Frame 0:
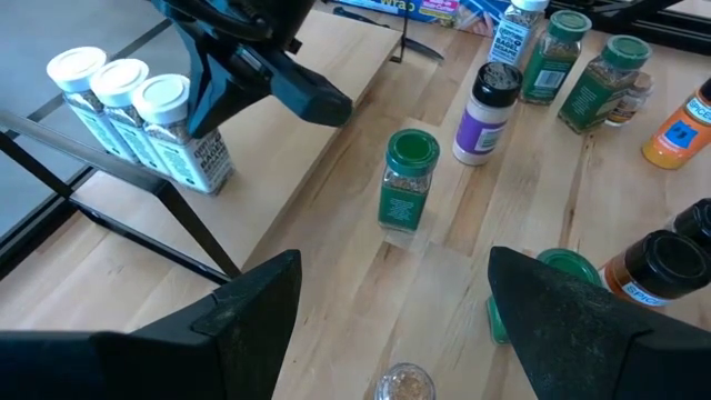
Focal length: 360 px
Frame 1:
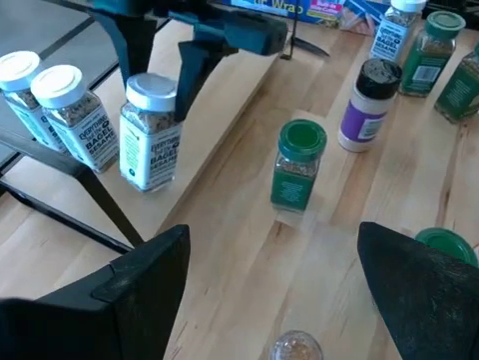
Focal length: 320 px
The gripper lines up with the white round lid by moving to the left.
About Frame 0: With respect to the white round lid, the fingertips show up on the right side of the frame.
